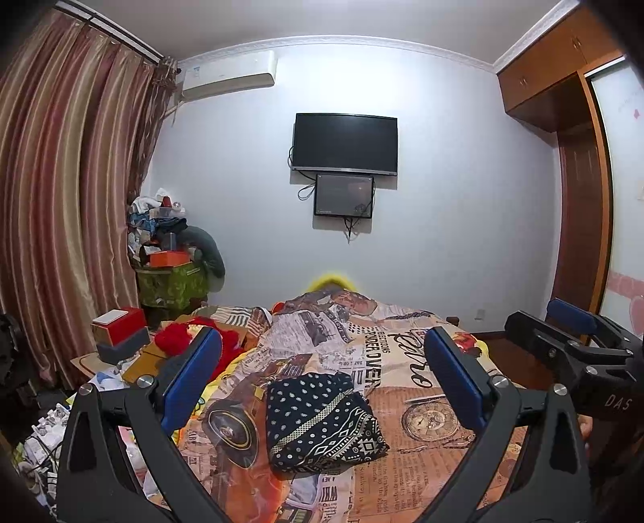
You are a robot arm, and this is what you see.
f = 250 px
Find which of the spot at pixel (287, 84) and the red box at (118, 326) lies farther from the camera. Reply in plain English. Out of the spot at pixel (287, 84) and the red box at (118, 326), the one further from the camera is the spot at pixel (287, 84).
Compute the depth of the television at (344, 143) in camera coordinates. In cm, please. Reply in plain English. The distance between the lens and the television at (344, 143) is 158.3 centimetres.
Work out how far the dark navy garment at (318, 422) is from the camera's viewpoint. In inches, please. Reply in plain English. The estimated depth of the dark navy garment at (318, 422) from the camera is 15.1 inches.
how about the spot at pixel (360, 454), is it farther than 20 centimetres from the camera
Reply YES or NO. YES
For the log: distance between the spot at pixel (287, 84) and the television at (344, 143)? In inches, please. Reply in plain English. The estimated distance from the television at (344, 143) to the spot at pixel (287, 84) is 28.0 inches.
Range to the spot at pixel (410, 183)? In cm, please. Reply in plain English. The spot at pixel (410, 183) lies at roughly 165.3 centimetres from the camera.
